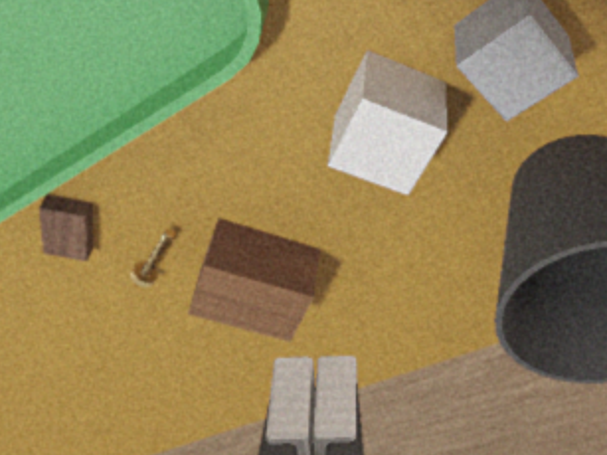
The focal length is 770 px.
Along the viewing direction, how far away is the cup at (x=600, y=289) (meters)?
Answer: 0.359 m
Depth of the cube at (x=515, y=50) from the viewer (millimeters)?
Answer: 283 mm
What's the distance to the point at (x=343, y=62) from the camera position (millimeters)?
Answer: 335 mm
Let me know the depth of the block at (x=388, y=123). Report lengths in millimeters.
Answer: 309 mm
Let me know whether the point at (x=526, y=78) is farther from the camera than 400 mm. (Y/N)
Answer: N
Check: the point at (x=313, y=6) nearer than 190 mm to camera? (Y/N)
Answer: N
